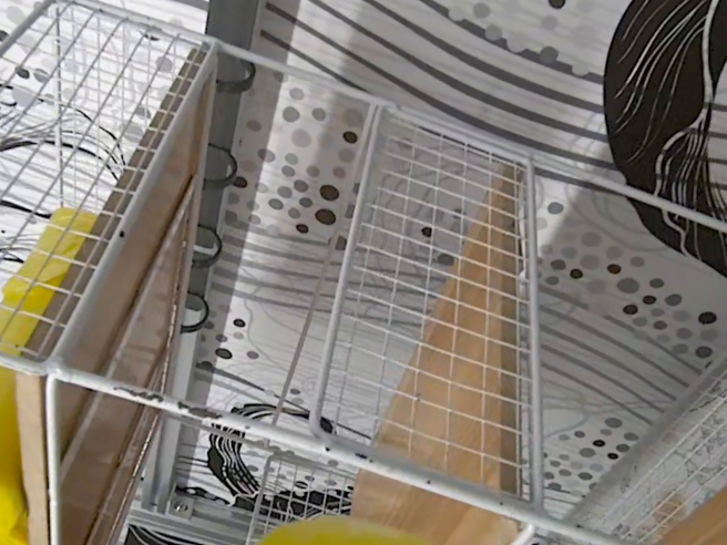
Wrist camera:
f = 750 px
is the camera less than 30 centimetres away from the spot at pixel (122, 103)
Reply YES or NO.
NO
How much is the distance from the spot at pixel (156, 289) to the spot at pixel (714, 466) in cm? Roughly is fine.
about 41 centimetres
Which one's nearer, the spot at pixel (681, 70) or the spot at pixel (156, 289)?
the spot at pixel (156, 289)
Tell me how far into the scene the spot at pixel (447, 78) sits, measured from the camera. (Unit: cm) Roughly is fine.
about 50 centimetres
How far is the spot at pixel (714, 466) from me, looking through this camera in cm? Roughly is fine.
about 54 centimetres
